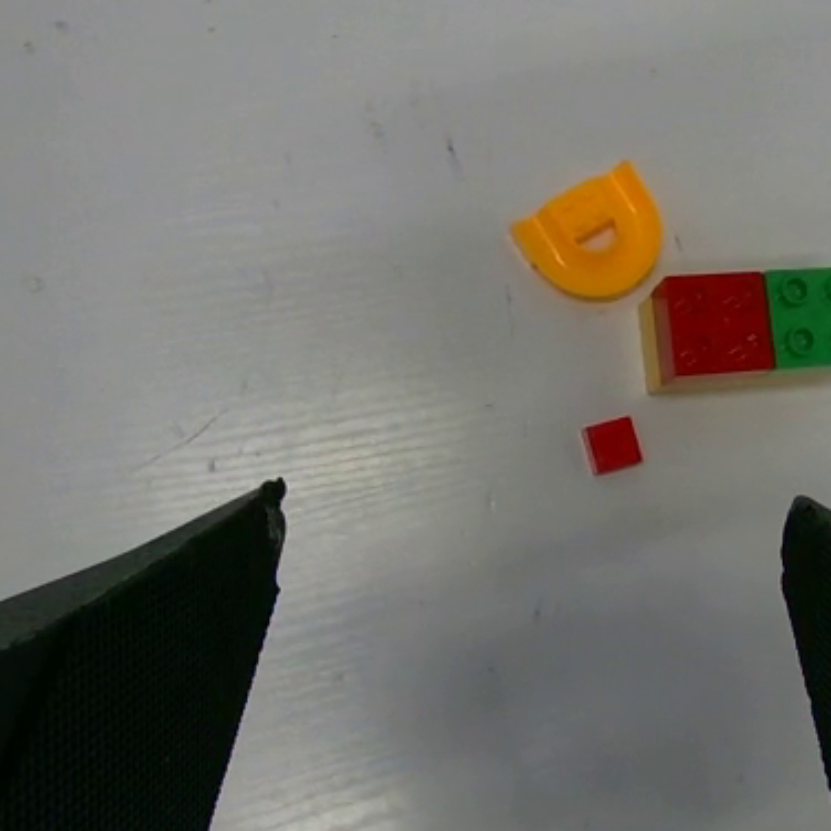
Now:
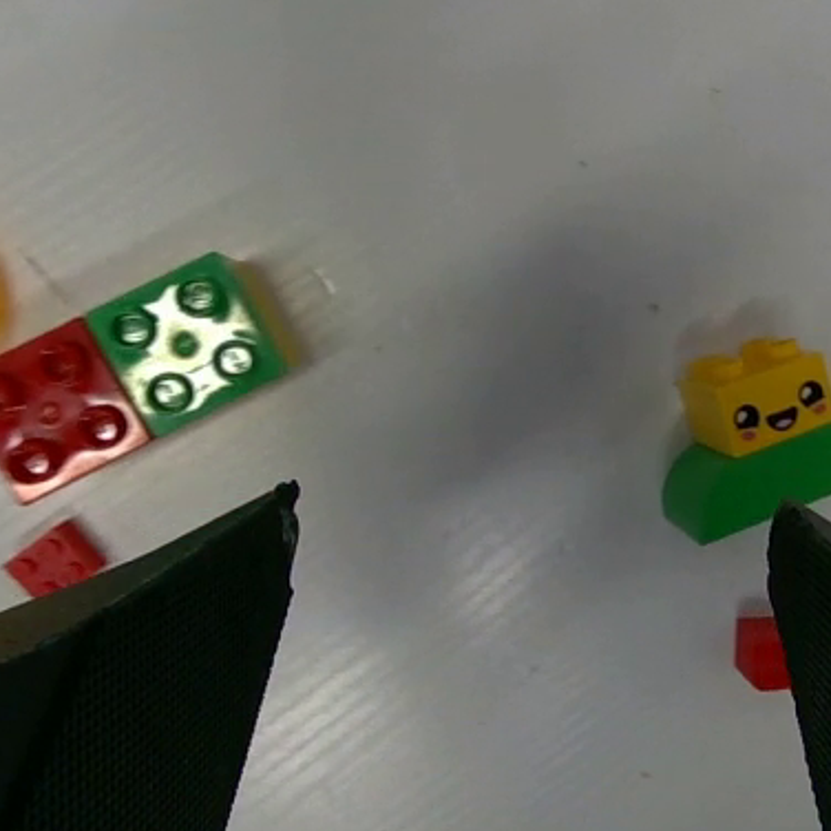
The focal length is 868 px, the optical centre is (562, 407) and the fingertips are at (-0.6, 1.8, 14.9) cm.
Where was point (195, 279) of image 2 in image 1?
out of view
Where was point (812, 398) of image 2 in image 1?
out of view
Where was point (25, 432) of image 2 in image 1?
[697, 334]
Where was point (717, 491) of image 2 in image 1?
out of view
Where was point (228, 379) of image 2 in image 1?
out of view
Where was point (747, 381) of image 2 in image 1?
out of view
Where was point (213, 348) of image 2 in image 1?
out of view
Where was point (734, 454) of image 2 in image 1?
out of view
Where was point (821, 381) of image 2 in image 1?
out of view
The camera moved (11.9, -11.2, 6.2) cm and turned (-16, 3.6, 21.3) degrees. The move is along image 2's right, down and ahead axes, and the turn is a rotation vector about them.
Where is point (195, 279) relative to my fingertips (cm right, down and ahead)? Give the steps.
Same point in image 1: out of view, so can't triangulate
Depth ≈ 19.2 cm
Right of the camera = (x - centre x) * depth / focal length = (195 - 562) * 19.2 / 868 = -8.1 cm
Down from the camera = (y - centre y) * depth / focal length = (279 - 407) * 19.2 / 868 = -2.8 cm
Offset = (right, down, depth) - fingertips = (-8.1, -2.8, 19.2) - (-0.6, 1.8, 14.9) = (-7.5, -4.6, 4.3) cm
If I closed now, would that point be between the fingertips? no
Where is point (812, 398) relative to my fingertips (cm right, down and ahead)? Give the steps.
Same point in image 1: out of view, so can't triangulate
Depth ≈ 23.0 cm
Right of the camera = (x - centre x) * depth / focal length = (812 - 562) * 23.0 / 868 = 6.6 cm
Down from the camera = (y - centre y) * depth / focal length = (398 - 407) * 23.0 / 868 = -0.2 cm
Offset = (right, down, depth) - fingertips = (6.6, -0.2, 23.0) - (-0.6, 1.8, 14.9) = (7.2, -2.0, 8.1) cm
If I closed now, would that point be between the fingertips? no
